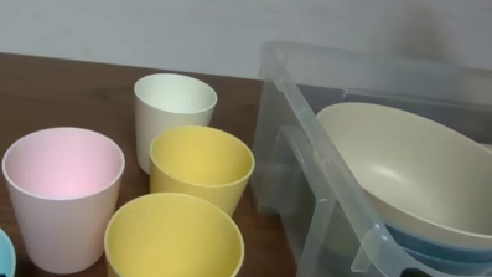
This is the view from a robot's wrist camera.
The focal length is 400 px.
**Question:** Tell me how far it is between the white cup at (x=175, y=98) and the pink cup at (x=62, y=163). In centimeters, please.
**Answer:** 14 centimeters.

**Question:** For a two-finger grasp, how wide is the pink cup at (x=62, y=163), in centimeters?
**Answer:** 7 centimeters.

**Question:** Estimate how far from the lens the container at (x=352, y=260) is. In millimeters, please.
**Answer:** 197 millimeters.

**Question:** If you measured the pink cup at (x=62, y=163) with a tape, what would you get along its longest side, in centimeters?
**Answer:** 10 centimeters.

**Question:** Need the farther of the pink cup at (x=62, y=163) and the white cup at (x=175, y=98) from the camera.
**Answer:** The white cup.

